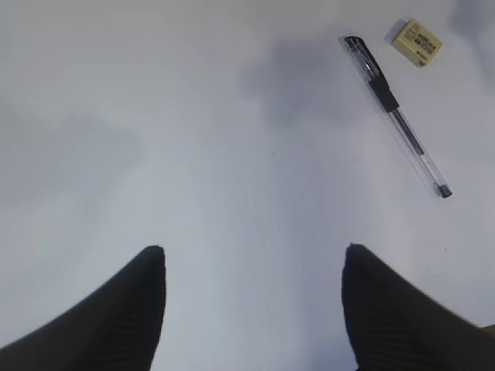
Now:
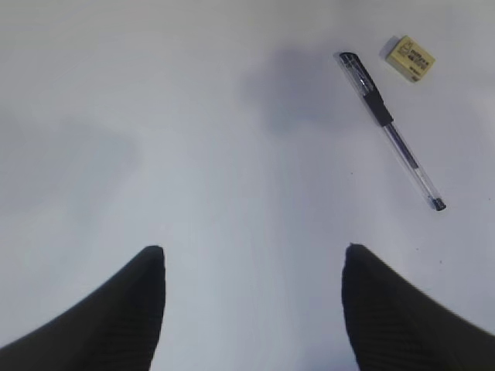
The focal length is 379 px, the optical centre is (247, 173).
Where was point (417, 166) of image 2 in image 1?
[423, 153]
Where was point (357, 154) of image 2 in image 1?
[362, 140]
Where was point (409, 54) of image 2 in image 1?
[416, 38]
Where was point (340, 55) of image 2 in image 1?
[345, 39]
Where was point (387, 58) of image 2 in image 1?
[393, 42]
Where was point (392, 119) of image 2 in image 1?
[398, 105]
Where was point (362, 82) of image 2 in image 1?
[367, 67]
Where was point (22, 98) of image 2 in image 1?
[23, 85]
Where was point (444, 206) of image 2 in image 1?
[450, 193]
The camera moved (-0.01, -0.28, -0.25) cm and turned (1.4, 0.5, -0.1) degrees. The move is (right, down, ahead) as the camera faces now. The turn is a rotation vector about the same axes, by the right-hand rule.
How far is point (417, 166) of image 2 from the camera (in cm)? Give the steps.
Match in image 1: (423, 153)
Lens distortion: small
With the camera's turn undone = (423, 153) rotated by (-1.4, -0.5, 0.1) degrees = (419, 163)
Disparity in y = 163 - 166 = -3 px, too small to triangulate
Depth ≈ 31.6 cm
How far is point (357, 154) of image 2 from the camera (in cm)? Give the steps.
Match in image 1: (362, 140)
Lens distortion: small
With the camera's turn undone = (362, 140) rotated by (-1.4, -0.5, 0.1) degrees = (358, 150)
Disparity in y = 150 - 154 = -4 px, too small to triangulate
Depth ≈ 31.3 cm
